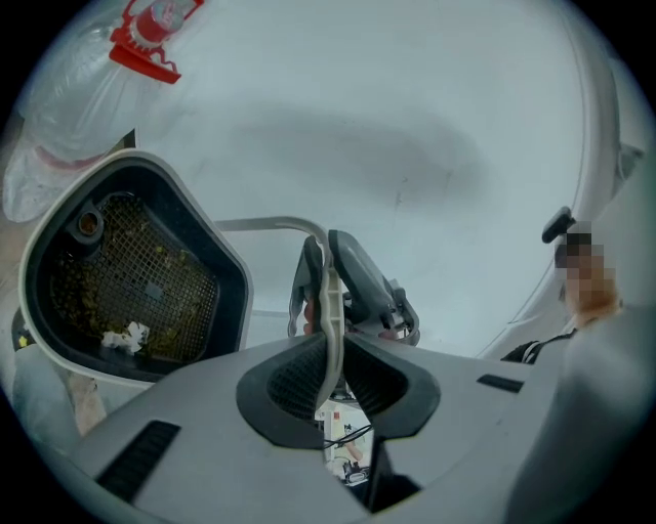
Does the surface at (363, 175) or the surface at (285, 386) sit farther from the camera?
surface at (363, 175)

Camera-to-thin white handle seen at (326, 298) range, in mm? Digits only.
113

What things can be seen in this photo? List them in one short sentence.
In view are a dark-lined bin with bits of debris in it, a clear bottle with a red handle, a curved pale handle, grey gripper jaws, a white surface and part of a person at the right.

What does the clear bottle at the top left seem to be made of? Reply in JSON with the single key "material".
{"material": "plastic"}

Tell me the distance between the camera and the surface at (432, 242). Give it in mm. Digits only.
393

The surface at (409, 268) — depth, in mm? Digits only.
435

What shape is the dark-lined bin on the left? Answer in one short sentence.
It is roughly a rectangle with rounded corners.

